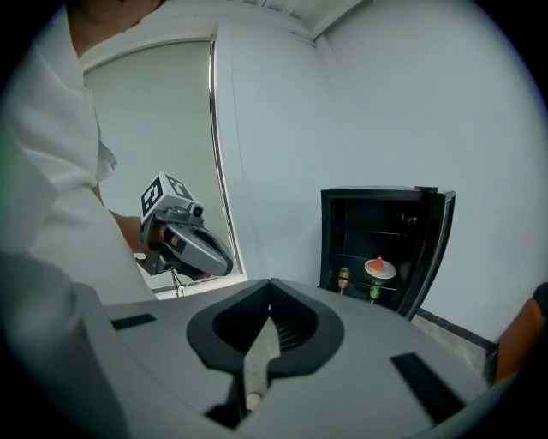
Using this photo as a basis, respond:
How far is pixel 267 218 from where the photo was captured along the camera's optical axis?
33.50 inches

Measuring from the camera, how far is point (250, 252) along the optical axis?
2.761ft

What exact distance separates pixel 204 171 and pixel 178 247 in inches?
30.92

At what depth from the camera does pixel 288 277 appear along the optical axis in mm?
1030

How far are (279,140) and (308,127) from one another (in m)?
0.289

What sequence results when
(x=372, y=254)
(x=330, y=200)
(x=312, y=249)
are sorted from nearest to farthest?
(x=330, y=200), (x=372, y=254), (x=312, y=249)

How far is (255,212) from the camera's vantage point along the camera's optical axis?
0.811 metres

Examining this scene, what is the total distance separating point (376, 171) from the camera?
85.9 cm

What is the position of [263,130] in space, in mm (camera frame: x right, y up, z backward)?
(-67, 552, -728)

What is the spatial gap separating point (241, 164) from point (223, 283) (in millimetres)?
919

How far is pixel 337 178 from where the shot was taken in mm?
1056

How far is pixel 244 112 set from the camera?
66.3 cm

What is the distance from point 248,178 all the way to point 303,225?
541 millimetres

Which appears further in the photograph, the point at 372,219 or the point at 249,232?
the point at 249,232

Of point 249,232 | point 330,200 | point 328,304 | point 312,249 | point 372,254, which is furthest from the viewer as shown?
point 312,249

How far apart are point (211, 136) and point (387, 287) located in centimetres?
136.5

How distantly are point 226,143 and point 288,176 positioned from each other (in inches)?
17.61

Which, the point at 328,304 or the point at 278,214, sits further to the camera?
the point at 278,214

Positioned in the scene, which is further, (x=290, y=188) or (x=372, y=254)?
(x=290, y=188)

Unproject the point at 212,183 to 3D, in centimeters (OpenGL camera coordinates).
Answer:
(-40.9, 22.8, -80.5)

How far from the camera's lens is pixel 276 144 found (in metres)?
0.778

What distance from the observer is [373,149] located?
815mm

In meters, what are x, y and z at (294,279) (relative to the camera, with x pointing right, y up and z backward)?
(0.185, -0.545, -1.069)
